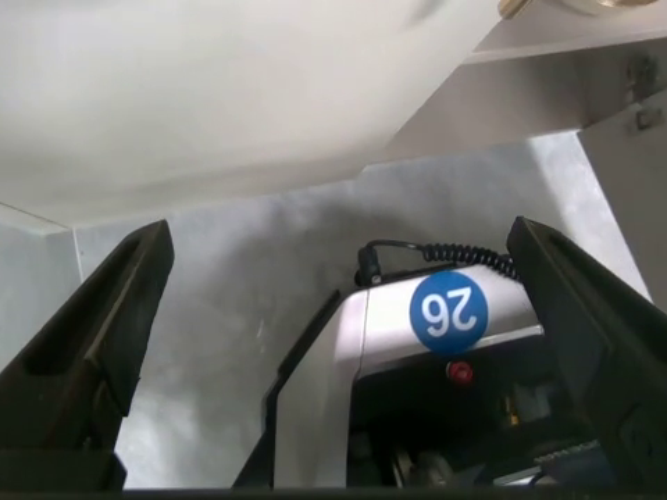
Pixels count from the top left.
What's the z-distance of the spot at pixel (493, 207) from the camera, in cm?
84.9 centimeters or so.
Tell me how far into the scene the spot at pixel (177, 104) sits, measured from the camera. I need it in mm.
Maybe 293 millimeters.
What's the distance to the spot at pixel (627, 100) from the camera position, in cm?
Around 68.5 centimeters.
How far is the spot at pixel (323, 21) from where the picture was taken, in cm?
The depth is 23.5 centimeters.
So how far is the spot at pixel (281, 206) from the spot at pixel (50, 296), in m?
Roughly 0.367 meters.
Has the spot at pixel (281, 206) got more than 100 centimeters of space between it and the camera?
no
